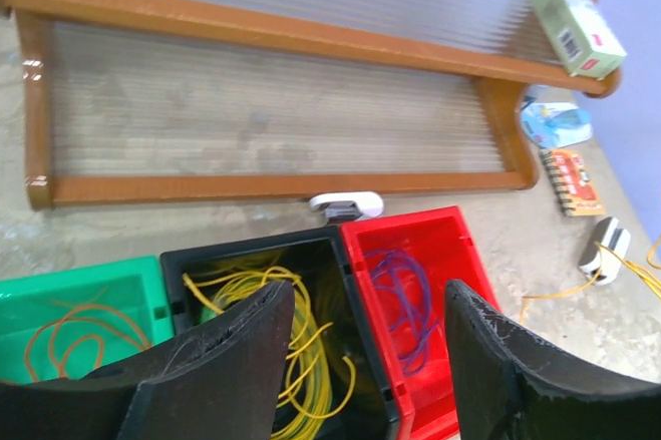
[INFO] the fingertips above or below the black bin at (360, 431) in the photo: above
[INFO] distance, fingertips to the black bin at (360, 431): 21.4cm
